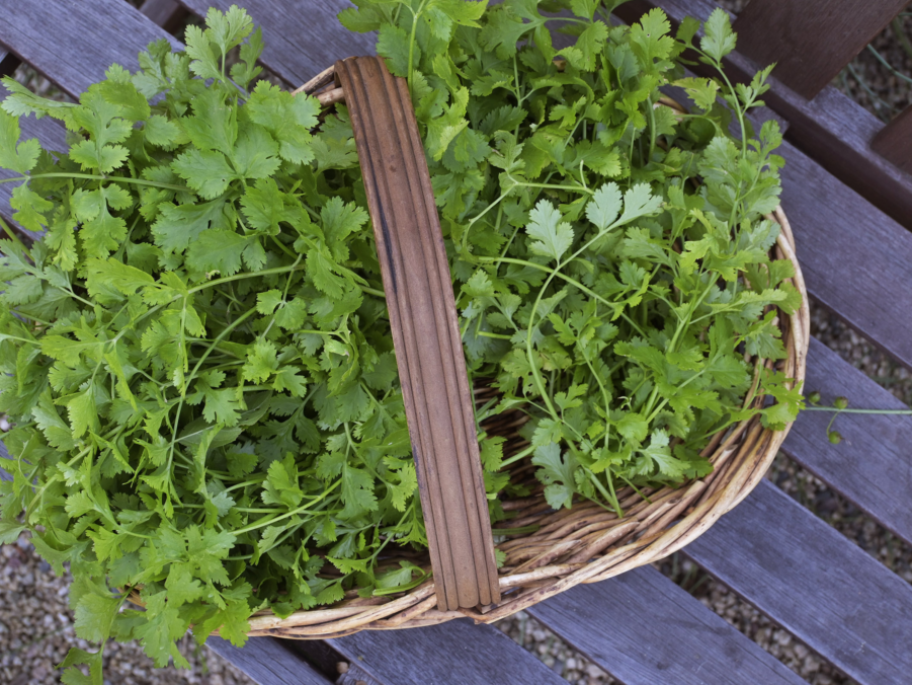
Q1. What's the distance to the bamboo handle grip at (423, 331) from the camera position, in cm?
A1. Roughly 40.0 centimeters.

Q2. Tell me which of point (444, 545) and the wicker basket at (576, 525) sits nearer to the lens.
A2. Pretty sure it's point (444, 545).

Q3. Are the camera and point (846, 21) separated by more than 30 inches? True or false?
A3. false

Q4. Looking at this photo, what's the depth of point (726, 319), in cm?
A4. 46.2 centimeters from the camera.

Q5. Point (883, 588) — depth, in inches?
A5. It's about 21.5 inches away.

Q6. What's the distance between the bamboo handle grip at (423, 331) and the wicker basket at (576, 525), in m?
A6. About 0.164 meters, straight-line.

